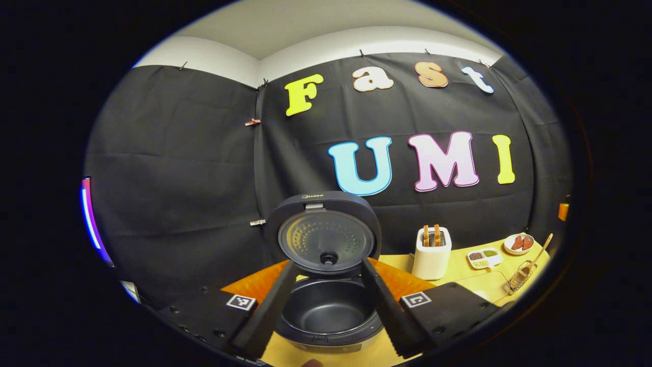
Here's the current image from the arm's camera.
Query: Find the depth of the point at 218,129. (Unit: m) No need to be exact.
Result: 0.78m, roughly.
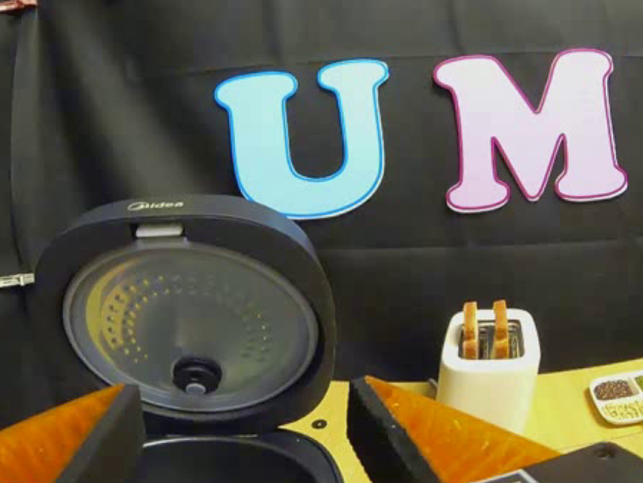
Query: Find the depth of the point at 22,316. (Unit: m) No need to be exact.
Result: 0.90m, roughly.
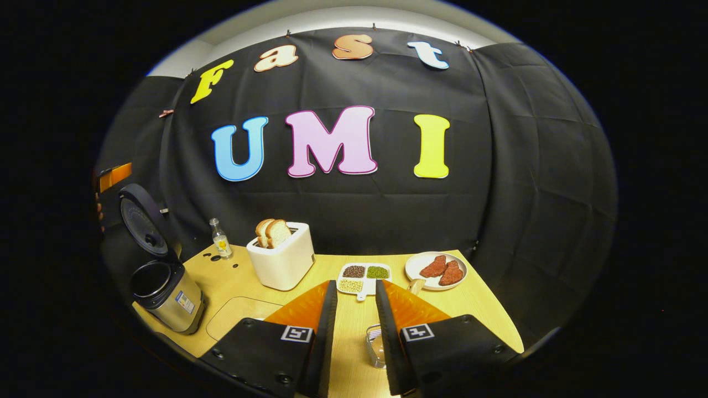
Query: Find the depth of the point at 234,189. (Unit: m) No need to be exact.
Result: 0.66m, roughly.
